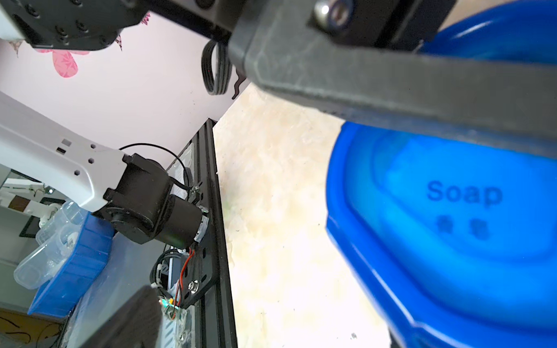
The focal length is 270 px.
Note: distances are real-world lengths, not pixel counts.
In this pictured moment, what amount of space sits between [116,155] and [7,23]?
0.691 feet

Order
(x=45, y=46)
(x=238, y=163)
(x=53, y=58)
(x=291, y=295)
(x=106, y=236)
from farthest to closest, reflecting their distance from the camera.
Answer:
(x=106, y=236)
(x=53, y=58)
(x=238, y=163)
(x=291, y=295)
(x=45, y=46)

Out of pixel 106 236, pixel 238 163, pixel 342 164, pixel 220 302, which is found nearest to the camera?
pixel 342 164

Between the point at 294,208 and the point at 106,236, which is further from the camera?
the point at 106,236

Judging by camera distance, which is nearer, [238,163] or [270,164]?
[270,164]

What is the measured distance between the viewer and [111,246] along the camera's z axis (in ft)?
2.461

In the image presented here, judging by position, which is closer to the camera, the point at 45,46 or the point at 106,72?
the point at 45,46

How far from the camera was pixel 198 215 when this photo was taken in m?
0.418

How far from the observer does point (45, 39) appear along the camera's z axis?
0.148 meters

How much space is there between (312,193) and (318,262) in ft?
0.239

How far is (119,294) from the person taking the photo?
57.3cm

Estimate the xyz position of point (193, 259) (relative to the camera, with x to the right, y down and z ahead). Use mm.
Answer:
(-124, 112, 407)

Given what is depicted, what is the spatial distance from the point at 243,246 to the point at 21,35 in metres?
0.285

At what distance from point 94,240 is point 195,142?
1.180 ft

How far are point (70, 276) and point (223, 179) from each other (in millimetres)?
502

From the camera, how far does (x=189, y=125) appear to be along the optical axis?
2.256 ft

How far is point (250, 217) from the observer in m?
0.378

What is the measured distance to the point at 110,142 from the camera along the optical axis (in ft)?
2.170

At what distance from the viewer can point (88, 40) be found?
0.144 metres

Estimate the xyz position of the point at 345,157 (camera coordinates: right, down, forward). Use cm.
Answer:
(2.1, -0.5, 8.8)

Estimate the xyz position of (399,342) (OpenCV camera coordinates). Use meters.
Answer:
(0.030, 0.038, 0.073)

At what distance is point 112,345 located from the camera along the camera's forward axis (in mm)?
74

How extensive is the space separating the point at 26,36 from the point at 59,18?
3.5 cm
